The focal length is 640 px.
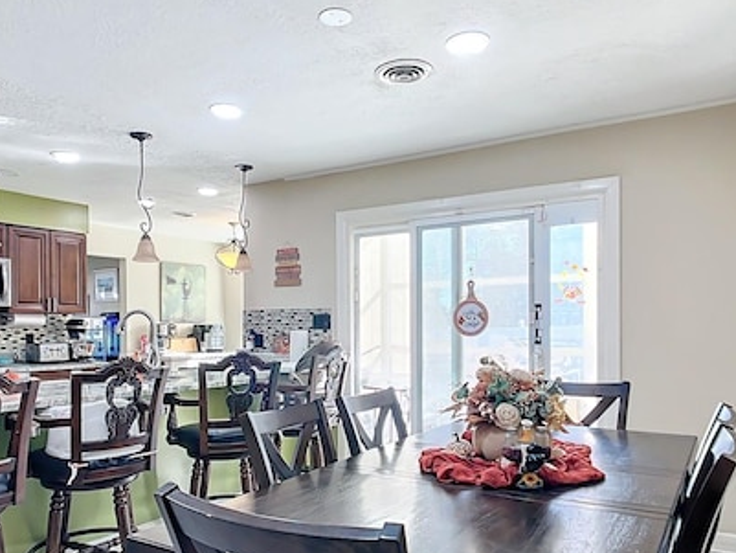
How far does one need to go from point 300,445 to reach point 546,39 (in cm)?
191

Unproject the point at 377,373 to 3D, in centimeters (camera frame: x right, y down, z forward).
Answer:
(6, 74, 479)

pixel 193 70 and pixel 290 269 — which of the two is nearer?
pixel 193 70

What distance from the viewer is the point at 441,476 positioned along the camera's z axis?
73.5 inches

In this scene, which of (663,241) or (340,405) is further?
(663,241)

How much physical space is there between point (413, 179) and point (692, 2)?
2.34 metres

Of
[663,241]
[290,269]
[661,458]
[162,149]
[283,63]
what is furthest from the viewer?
[290,269]

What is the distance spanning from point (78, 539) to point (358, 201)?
115 inches

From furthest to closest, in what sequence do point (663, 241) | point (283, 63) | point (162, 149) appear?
point (162, 149), point (663, 241), point (283, 63)

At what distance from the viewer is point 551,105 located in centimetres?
356

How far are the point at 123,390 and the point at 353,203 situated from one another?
2495 mm

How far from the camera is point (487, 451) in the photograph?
193 cm

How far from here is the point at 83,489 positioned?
266 cm

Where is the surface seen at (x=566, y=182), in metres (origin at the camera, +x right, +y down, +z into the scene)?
(1.19, -0.56, 3.96)

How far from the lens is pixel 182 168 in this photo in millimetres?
4885

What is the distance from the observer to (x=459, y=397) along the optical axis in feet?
6.66

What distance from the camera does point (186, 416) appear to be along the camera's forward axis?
3.69 m

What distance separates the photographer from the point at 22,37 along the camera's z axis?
8.55 ft

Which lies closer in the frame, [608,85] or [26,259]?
[608,85]

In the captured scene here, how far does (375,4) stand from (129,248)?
21.3ft

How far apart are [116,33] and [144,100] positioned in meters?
0.79

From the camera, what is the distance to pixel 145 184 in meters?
5.45

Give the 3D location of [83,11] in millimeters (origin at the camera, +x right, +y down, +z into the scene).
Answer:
(-1062, -979, 2404)
